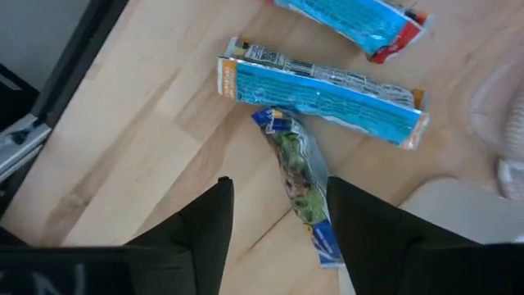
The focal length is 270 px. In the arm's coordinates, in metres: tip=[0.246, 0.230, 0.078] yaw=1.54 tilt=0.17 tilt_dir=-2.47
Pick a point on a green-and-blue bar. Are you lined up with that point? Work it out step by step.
Green-and-blue bar: at (301, 176)
Where the gripper would land: (288, 153)
Offset right in the picture ≈ 0.009 m
Offset up in the picture ≈ -0.016 m
Picture right, in the arm's axes = (cos(yaw), sin(yaw)) = (cos(1.54), sin(1.54)) = (0.031, 1.000)
Picture up, in the arm's axes = (-sin(yaw), cos(yaw)) = (-1.000, 0.031)
Move = offset right × picture right + offset up × picture up = 0.009 × (0.031, 1.000) + (-0.016) × (-1.000, 0.031) = (0.016, 0.009) m
Target = tip + move = (0.246, 0.230) + (0.016, 0.009) = (0.262, 0.239) m
Length of the move = √(0.016² + 0.009²) = 0.018 m
Lined up (within 0.02 m)? 0.018 < 0.02, so yes
